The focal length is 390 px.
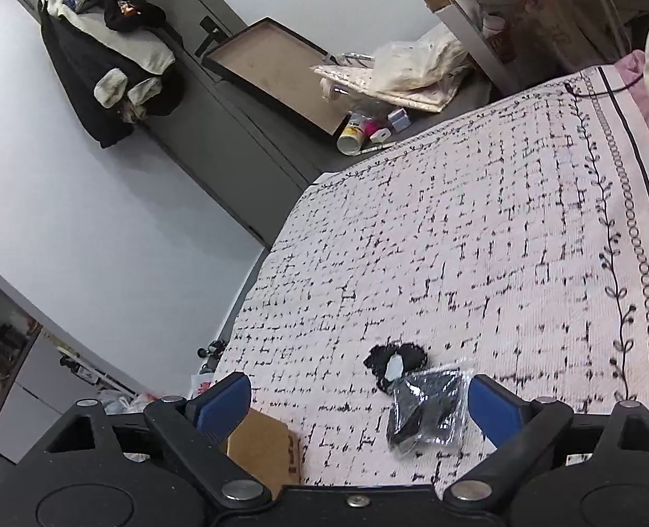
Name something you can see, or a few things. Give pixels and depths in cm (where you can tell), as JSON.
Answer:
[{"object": "crinkly clear packet", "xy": [428, 412]}, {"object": "black lacy cloth", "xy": [396, 358], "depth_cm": 35.9}, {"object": "bedspread", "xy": [478, 252], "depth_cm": 38.8}]

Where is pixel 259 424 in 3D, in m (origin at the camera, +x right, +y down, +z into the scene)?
(-0.069, 0.164, 0.374)

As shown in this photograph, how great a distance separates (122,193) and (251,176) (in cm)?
55.9

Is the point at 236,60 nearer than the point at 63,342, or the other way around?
the point at 236,60

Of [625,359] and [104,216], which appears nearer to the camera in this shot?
[625,359]

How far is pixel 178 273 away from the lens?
5.208 feet

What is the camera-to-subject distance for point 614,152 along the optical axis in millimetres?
332

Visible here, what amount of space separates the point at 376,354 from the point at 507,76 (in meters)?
0.672

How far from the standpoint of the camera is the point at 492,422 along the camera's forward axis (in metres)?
0.102

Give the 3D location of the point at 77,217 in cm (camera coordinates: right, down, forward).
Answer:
(-96.8, -18.9, 129.3)

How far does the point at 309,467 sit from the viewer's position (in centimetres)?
37.2

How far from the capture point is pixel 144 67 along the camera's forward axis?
1.124 m

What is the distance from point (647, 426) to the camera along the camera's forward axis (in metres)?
0.060

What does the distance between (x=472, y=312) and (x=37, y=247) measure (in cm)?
145.7

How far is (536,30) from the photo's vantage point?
0.678 meters

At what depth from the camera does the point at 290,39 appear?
1.057 m

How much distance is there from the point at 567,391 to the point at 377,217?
1.358 ft

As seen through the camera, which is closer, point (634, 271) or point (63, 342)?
point (634, 271)
